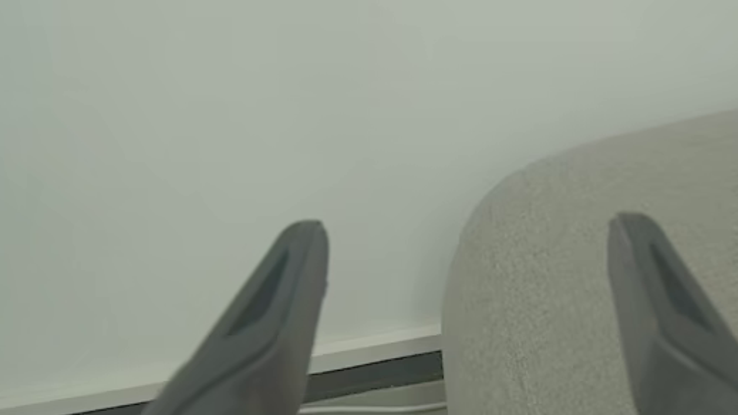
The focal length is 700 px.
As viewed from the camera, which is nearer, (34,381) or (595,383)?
(595,383)

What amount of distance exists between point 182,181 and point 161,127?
0.174ft

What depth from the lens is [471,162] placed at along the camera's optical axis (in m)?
0.603

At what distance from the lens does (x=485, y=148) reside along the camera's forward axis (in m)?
0.596

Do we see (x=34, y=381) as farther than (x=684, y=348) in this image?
Yes

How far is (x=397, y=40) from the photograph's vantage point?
53.6 cm

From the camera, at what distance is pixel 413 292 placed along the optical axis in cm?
69.4

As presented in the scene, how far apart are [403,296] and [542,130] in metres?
0.221

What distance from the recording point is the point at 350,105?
0.568 metres

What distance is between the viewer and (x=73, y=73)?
54.9 centimetres

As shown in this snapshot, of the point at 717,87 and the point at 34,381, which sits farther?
the point at 34,381

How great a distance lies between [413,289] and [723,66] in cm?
35.0

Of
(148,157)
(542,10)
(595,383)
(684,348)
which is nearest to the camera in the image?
(684,348)

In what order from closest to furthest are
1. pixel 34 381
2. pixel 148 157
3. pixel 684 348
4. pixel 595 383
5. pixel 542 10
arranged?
pixel 684 348 < pixel 595 383 < pixel 542 10 < pixel 148 157 < pixel 34 381

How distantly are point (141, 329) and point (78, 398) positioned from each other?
0.113 m

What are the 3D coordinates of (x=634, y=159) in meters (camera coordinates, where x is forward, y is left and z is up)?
(0.391, -0.153, 0.028)

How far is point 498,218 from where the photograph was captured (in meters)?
0.407

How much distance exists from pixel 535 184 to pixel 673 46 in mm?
224

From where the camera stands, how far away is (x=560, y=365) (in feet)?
0.962

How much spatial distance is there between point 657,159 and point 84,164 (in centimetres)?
44.9

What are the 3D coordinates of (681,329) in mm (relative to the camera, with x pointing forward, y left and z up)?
(81, -37, -15)

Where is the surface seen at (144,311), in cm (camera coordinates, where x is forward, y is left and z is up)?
(69.8, 21.2, -9.7)

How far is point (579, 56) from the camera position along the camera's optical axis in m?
0.543
